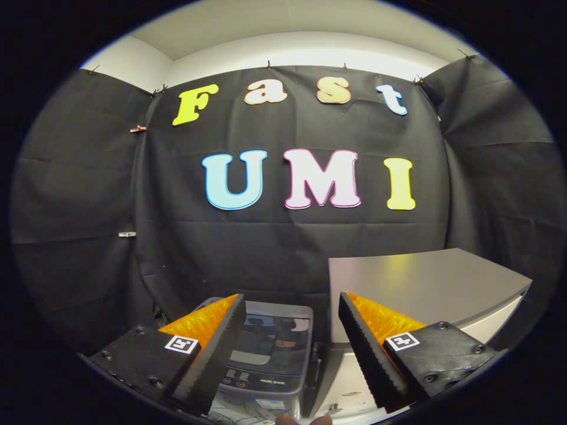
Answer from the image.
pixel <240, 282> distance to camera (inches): 33.6
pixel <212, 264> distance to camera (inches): 34.0
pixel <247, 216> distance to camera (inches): 33.9
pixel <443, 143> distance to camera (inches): 28.7
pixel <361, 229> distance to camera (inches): 32.4
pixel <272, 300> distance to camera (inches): 33.0
